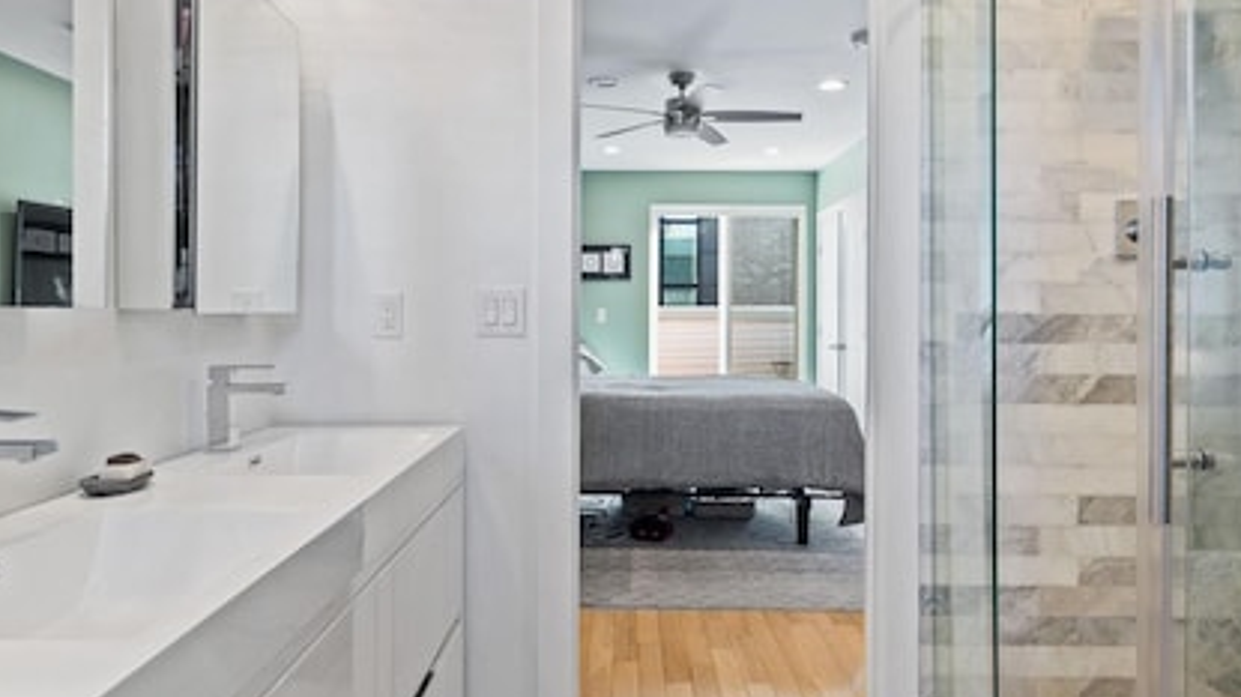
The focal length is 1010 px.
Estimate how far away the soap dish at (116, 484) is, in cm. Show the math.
Edges: (79, 487), (151, 480)
Physical size ≈ 11.5 cm
Size in pixels = sqrt((151 - 79)^2 + (487 - 480)^2) = 72 px
Depth = focal length * physical size / size in pixels = 1010 * 11.5 / 72 = 161.3 cm
